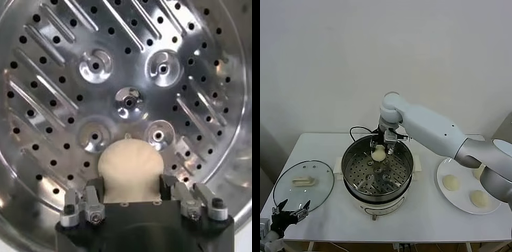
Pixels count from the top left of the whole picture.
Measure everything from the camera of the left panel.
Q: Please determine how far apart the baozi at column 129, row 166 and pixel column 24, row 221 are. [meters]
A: 0.105 m.
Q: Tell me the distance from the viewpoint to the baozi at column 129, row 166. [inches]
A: 8.7 in.
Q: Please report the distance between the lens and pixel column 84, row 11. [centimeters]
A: 21.2 cm.
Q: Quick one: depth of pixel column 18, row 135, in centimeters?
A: 22.4 cm.
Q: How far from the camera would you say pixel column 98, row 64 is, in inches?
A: 8.9 in.
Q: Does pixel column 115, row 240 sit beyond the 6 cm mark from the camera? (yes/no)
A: Yes.
